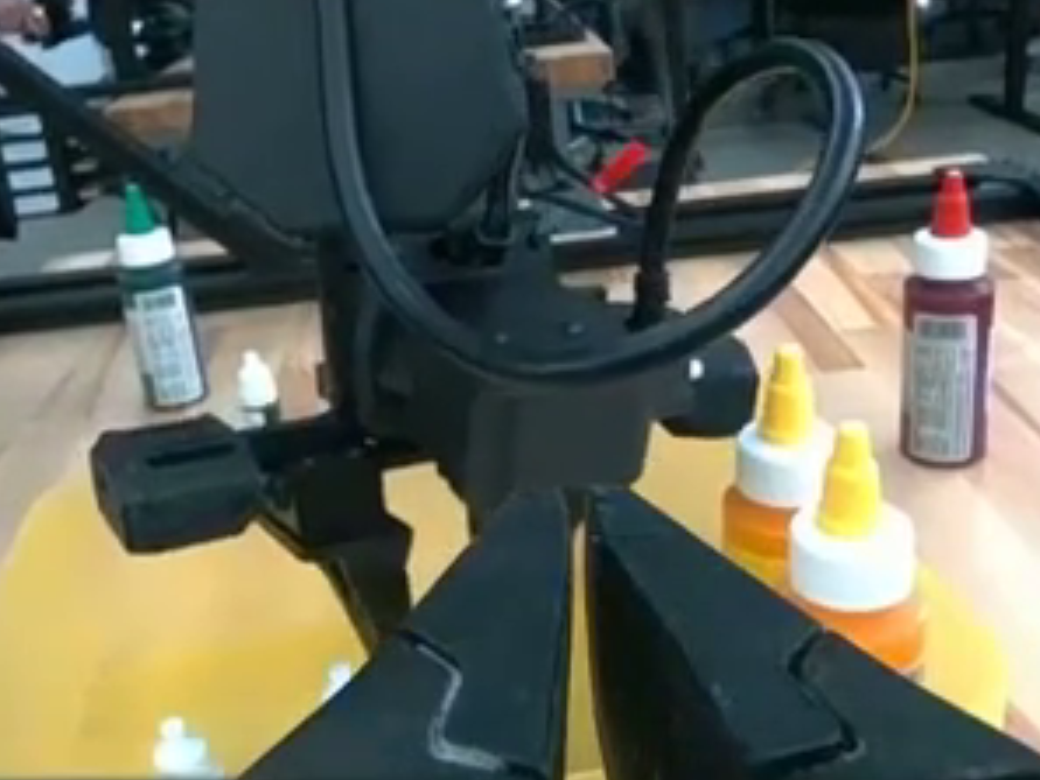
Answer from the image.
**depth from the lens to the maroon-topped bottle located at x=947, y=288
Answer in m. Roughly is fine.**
0.44 m

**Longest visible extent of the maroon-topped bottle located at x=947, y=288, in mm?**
119 mm

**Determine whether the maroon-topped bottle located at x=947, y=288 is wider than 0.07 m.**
no

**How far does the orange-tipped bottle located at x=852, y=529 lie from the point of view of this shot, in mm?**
251 mm

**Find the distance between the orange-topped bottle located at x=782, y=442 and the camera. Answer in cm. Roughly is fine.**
29 cm

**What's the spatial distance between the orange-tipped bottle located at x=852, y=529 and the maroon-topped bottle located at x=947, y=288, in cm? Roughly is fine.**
23 cm

